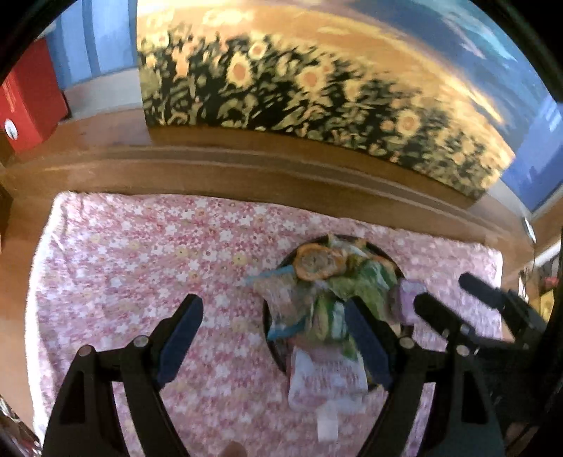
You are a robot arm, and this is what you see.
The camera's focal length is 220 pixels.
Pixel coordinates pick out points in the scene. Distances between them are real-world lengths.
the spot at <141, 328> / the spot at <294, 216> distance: 7.7 in
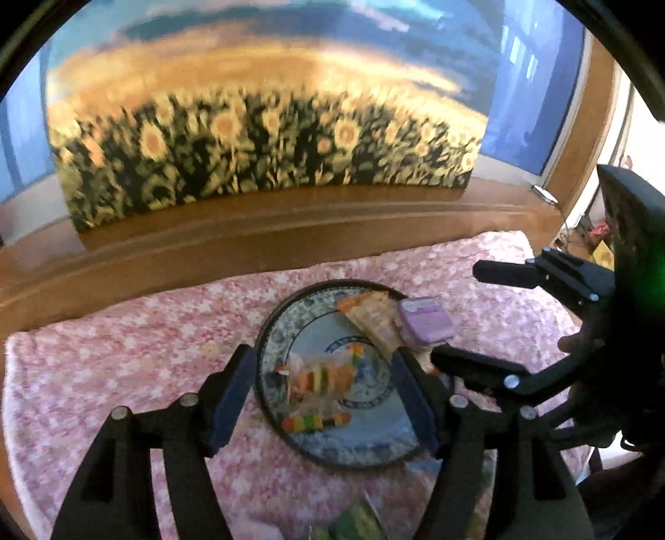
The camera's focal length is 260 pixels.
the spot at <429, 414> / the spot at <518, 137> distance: 24.1 in
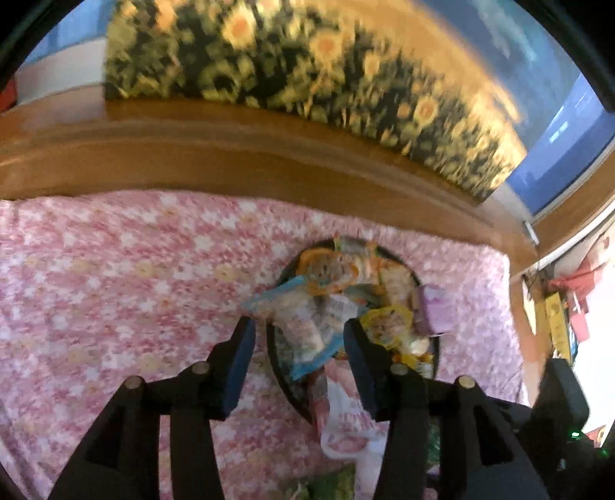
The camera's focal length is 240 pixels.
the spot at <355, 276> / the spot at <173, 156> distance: 6.3 in
